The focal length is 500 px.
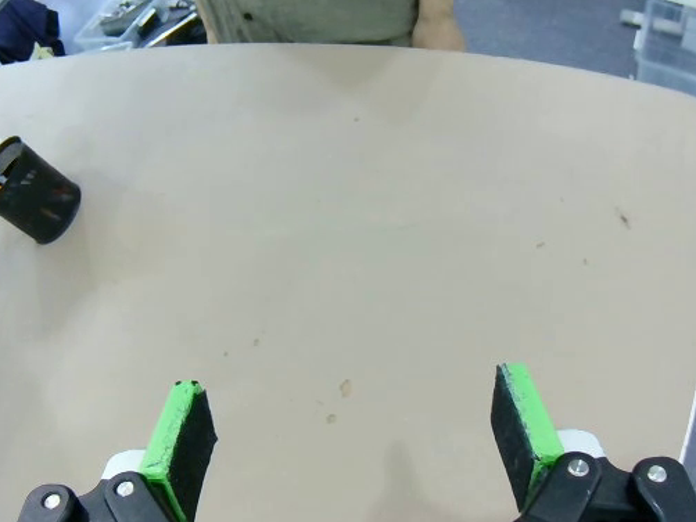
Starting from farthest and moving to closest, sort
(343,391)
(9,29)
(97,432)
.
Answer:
(9,29) > (97,432) > (343,391)

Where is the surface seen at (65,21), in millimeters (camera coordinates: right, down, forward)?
(-1916, -1645, 2770)

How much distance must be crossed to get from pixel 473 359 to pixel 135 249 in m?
0.32

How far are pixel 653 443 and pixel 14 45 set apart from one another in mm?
2967

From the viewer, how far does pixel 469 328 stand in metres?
0.32

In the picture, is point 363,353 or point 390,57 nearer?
point 363,353

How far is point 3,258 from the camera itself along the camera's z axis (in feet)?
1.67

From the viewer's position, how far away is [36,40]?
2144mm

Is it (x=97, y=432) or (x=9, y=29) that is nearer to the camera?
(x=97, y=432)

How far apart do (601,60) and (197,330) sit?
1.62 metres

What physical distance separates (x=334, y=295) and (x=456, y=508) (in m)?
0.17

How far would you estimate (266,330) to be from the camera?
0.36 meters

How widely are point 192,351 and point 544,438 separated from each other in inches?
12.42

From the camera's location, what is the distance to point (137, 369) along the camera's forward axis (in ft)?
1.26

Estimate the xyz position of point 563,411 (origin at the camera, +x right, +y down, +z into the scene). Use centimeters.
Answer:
(13.4, 9.3, 28.3)

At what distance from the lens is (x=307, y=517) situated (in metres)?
0.30

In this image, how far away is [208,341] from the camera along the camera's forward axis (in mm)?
375

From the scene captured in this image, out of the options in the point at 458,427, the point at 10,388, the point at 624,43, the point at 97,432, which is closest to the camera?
the point at 458,427

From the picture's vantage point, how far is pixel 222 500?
317 millimetres

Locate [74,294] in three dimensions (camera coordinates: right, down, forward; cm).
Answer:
(-26.8, 3.2, 44.2)

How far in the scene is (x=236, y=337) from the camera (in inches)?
14.56

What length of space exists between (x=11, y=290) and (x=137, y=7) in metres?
2.22

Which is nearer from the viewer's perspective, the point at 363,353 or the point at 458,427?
the point at 458,427
